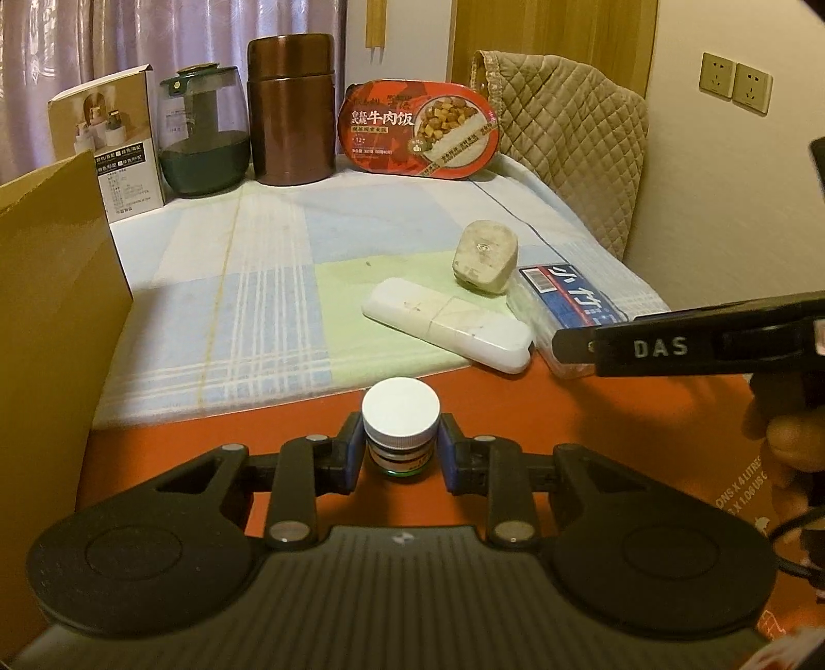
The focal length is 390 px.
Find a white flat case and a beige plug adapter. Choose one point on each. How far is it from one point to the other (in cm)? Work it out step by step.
White flat case: at (449, 325), depth ≈ 22.6 cm
Beige plug adapter: at (485, 258), depth ≈ 26.8 cm
Gap across the image ≈ 5.7 cm
Depth gap = 26.8 - 22.6 = 4.2 cm
Total distance = √(gap across the image² + depth gap²) = √(5.7² + 4.2²) = 7.1 cm
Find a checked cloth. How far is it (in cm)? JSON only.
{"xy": [222, 289], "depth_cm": 26.8}
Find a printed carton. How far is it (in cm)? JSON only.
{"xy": [109, 145], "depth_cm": 30.6}
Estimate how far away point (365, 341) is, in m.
0.234
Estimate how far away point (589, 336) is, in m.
0.162
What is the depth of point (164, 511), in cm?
5.8
